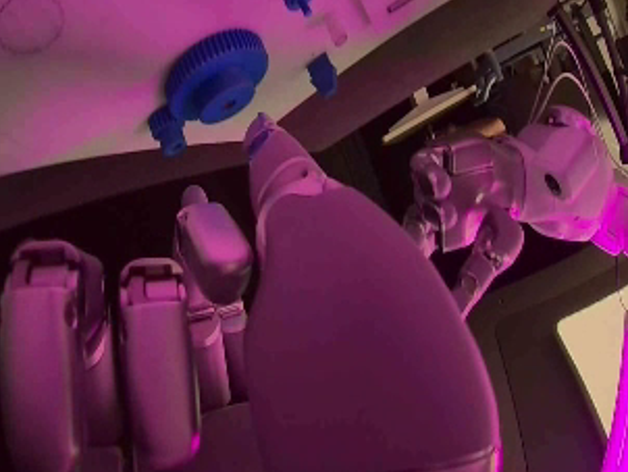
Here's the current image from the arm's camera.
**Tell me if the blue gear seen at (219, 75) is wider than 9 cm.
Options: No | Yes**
No

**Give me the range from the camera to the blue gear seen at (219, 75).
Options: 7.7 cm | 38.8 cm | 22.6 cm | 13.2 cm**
13.2 cm

